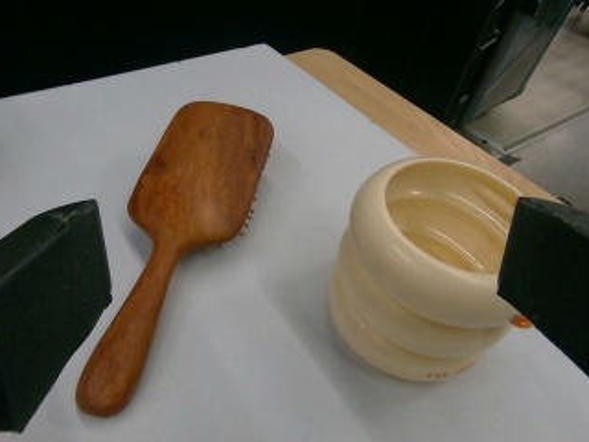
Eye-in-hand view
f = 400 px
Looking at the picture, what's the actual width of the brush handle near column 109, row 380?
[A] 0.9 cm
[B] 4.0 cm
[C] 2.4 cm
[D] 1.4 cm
[C] 2.4 cm
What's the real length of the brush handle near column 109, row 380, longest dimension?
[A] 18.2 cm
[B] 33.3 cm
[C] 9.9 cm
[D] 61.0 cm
[C] 9.9 cm
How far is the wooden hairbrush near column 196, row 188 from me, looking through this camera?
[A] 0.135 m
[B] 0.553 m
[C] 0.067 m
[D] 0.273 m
[D] 0.273 m
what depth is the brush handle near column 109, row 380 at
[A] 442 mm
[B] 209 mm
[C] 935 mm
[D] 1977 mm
[B] 209 mm
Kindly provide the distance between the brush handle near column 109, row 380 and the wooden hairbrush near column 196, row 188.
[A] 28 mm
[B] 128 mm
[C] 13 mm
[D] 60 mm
[B] 128 mm
